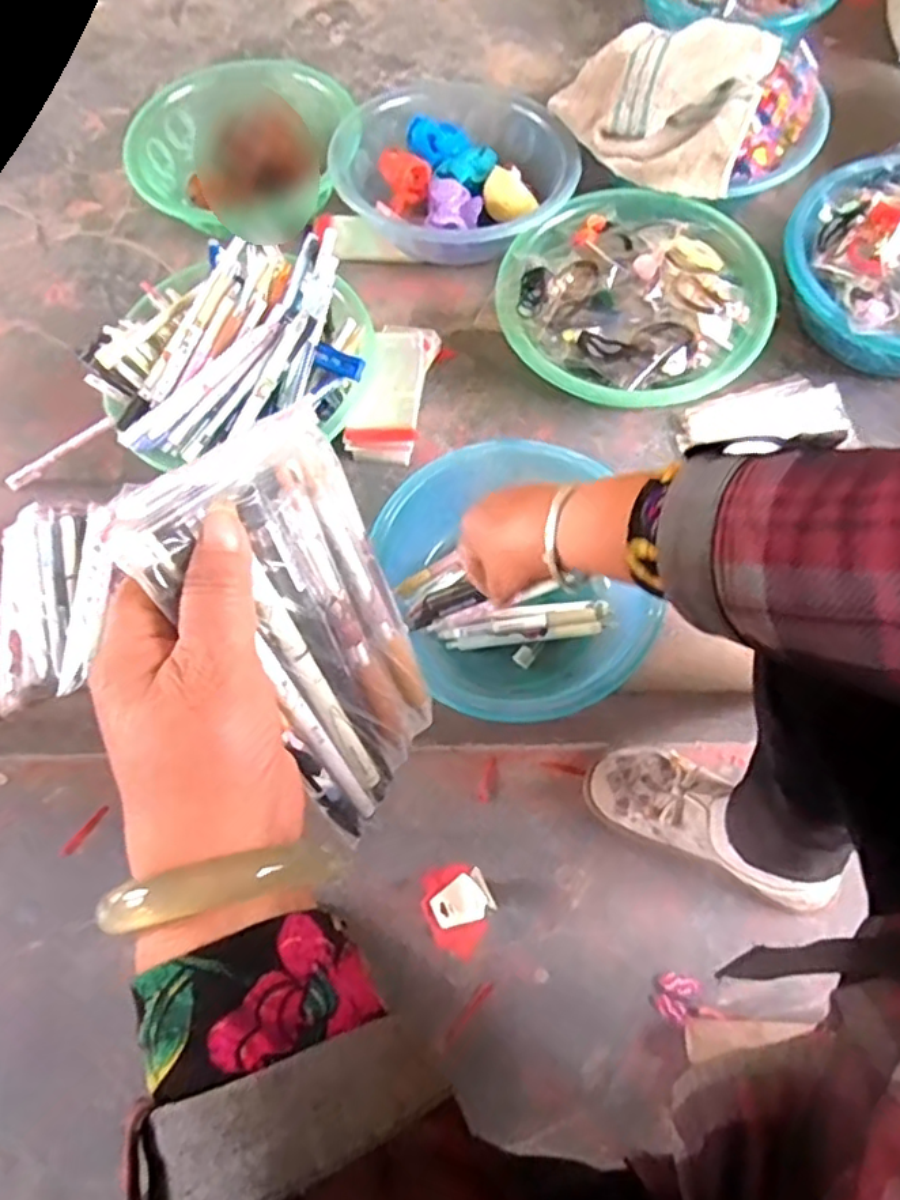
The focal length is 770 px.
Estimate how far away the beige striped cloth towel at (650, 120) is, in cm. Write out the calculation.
Edge pixels: (550, 98), (733, 166)
True span: about 18.8 cm
Apparent span = sqrt((733 - 550)^2 + (166 - 98)^2) = 195 px
Distance from the camera = focal length * true span / apparent span = 770 * 18.8 / 195 = 74.2 cm
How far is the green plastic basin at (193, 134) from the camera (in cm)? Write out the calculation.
Edge pixels: (122, 151), (328, 151)
True span: about 22.0 cm
Apparent span = 328 - 122 = 206 px
Distance from the camera = focal length * true span / apparent span = 770 * 22.0 / 206 = 82.2 cm
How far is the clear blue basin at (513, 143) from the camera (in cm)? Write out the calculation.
Edge pixels: (327, 169), (582, 169)
True span: about 26.0 cm
Apparent span = 582 - 327 = 255 px
Distance from the camera = focal length * true span / apparent span = 770 * 26.0 / 255 = 78.5 cm
